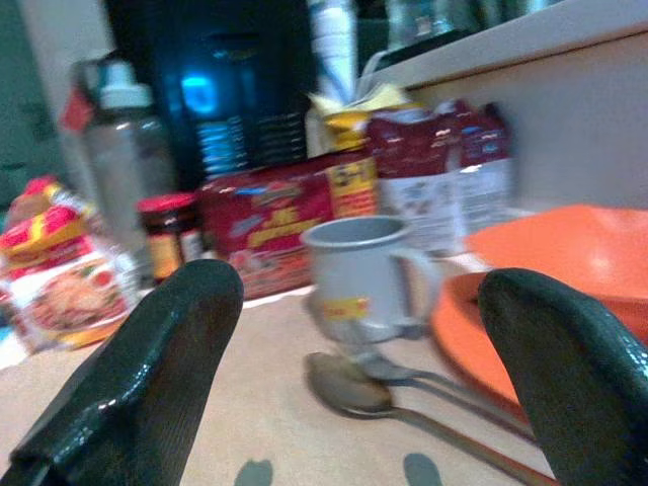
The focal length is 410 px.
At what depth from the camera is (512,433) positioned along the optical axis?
0.20 metres

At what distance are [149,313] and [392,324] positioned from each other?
24.4 centimetres

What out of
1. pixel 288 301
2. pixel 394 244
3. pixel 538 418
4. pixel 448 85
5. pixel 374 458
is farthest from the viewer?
pixel 448 85

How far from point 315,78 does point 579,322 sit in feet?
1.96

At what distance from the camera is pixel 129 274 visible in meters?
0.38

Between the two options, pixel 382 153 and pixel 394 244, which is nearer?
pixel 394 244

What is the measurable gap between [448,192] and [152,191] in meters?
0.33

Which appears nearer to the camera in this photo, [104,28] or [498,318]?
[498,318]

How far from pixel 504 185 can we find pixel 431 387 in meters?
0.30

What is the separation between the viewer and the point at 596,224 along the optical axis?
0.34 meters

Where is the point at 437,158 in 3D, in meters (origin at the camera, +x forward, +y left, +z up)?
(0.433, -0.115, 0.089)

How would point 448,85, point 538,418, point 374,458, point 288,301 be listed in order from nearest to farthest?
point 538,418 < point 374,458 < point 288,301 < point 448,85

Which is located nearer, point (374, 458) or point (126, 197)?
point (374, 458)

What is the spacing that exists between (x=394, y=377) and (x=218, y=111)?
44.3 cm

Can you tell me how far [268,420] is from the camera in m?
0.23

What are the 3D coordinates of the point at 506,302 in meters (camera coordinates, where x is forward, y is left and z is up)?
(0.089, -0.039, -0.013)

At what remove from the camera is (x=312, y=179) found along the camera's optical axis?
0.41 metres

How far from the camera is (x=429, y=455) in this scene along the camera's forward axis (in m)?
0.20

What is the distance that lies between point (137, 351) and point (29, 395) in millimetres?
303

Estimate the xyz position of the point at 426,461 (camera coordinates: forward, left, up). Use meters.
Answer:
(0.194, -0.046, -0.102)

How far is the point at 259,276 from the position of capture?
411 millimetres

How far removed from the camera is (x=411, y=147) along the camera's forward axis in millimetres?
431

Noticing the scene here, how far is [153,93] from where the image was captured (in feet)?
1.72
